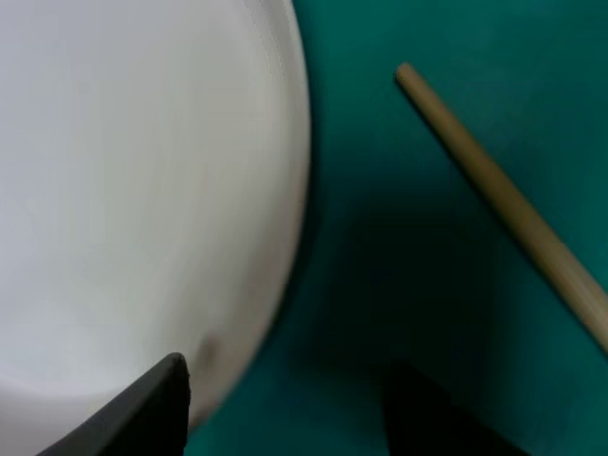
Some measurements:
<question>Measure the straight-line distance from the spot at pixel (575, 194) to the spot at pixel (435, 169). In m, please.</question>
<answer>Close to 0.030 m.</answer>
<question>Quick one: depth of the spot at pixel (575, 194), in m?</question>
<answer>0.093 m or so.</answer>
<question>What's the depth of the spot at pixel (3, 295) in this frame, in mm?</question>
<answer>133 mm from the camera.</answer>
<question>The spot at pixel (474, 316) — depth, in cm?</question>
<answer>The depth is 10.0 cm.</answer>
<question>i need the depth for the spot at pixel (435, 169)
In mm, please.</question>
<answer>Around 100 mm.</answer>
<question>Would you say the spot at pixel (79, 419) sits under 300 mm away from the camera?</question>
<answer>Yep.</answer>
